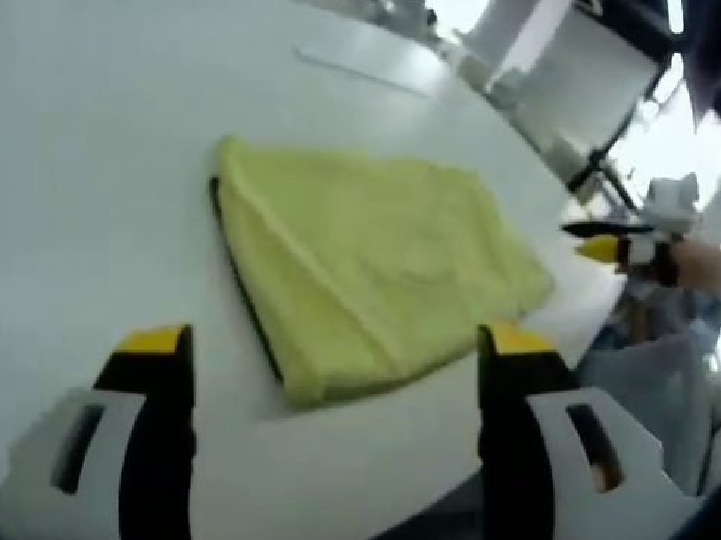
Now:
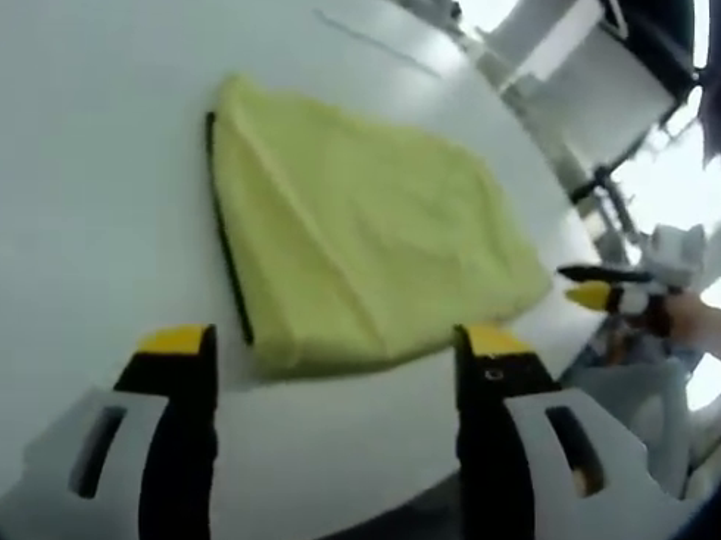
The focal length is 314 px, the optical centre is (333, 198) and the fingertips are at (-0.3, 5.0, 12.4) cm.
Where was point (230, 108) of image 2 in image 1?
[230, 172]
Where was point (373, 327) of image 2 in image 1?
[385, 354]
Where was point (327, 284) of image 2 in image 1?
[340, 322]
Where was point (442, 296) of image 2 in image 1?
[446, 314]
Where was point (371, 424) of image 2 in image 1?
[392, 438]
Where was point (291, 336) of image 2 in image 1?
[314, 372]
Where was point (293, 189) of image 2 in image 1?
[298, 240]
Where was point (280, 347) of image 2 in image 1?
[306, 384]
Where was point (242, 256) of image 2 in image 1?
[262, 310]
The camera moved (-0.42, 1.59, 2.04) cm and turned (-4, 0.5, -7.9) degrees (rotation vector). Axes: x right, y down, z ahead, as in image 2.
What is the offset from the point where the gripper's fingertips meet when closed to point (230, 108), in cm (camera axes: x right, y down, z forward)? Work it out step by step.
In image 1: (230, 172)
Lens distortion: too large to triangulate
Estimated depth ≈ 20.5 cm
Right of the camera ≈ -7.2 cm
Down from the camera ≈ -6.3 cm
From the fingertips = (right, down, depth) − fingertips = (-7.2, -6.3, 20.5) − (-0.3, 5.0, 12.4) = (-6.9, -11.3, 8.1) cm
Is that point where the fingertips would close? no
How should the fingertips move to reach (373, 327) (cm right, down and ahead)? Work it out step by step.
In image 1: (385, 354)
Lens distortion: too large to triangulate
Estimated depth ≈ 16.5 cm
Right of the camera ≈ 2.2 cm
Down from the camera ≈ 7.2 cm
From the fingertips = (right, down, depth) − fingertips = (2.2, 7.2, 16.5) − (-0.3, 5.0, 12.4) = (2.5, 2.2, 4.1) cm
Is that point where the fingertips would close? no
